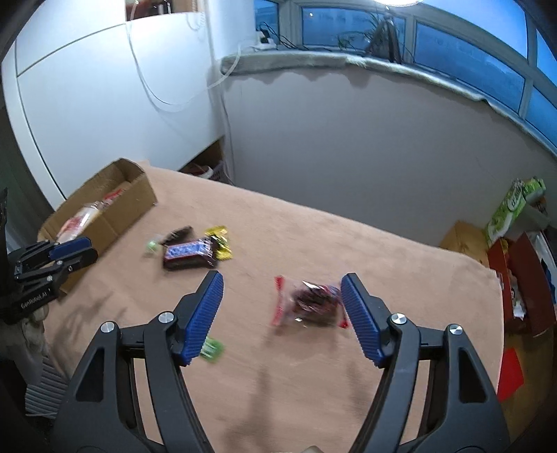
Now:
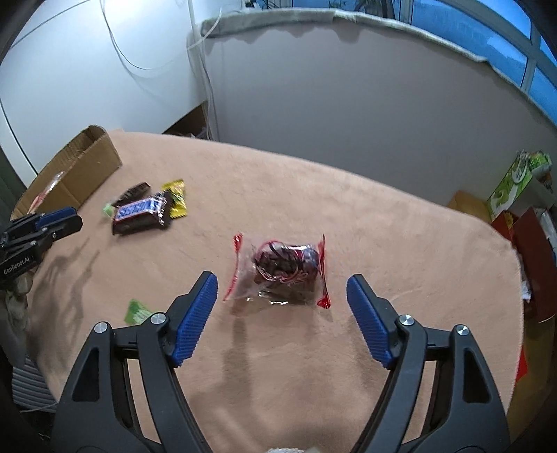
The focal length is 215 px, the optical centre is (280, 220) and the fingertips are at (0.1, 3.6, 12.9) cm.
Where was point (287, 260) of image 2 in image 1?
[319, 295]
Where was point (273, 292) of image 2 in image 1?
[306, 318]
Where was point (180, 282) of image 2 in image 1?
[232, 312]
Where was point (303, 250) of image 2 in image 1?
[328, 288]
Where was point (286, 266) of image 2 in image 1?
[319, 300]
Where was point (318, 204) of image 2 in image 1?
[337, 251]
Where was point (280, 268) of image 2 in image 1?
[314, 301]
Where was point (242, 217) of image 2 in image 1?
[280, 262]
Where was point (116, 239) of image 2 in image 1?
[165, 274]
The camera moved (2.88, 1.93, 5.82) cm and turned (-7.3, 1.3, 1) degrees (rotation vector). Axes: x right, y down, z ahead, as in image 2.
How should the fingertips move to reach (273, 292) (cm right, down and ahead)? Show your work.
Same point in image 1: (306, 318)
Lens distortion: too large to triangulate
Depth ≈ 14.4 cm
Right of the camera ≈ -0.5 cm
Down from the camera ≈ 5.0 cm
From the fingertips = (right, down, depth) - fingertips = (-0.5, 5.0, 14.4) - (0.1, 3.6, 12.9) = (-0.6, 1.4, 1.5) cm
Between the fingers? maybe
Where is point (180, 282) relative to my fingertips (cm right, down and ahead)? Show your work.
Same point in image 1: (232, 312)
Lens distortion: too large to triangulate
Depth ≈ 16.2 cm
Right of the camera ≈ -8.4 cm
Down from the camera ≈ 5.2 cm
From the fingertips = (right, down, depth) - fingertips = (-8.4, 5.2, 16.2) - (0.1, 3.6, 12.9) = (-8.5, 1.6, 3.3) cm
Between the fingers? no
